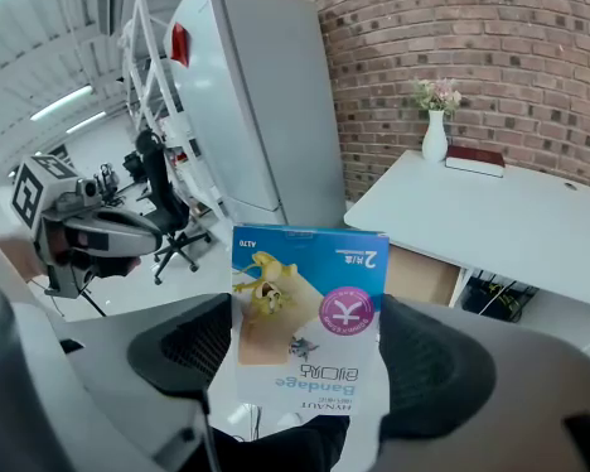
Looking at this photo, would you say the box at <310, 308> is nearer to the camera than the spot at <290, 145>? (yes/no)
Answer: Yes.
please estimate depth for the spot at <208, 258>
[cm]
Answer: It's about 174.9 cm away.
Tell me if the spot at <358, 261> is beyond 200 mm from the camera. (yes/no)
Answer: No.
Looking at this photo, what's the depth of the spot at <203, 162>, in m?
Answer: It's about 1.029 m away.
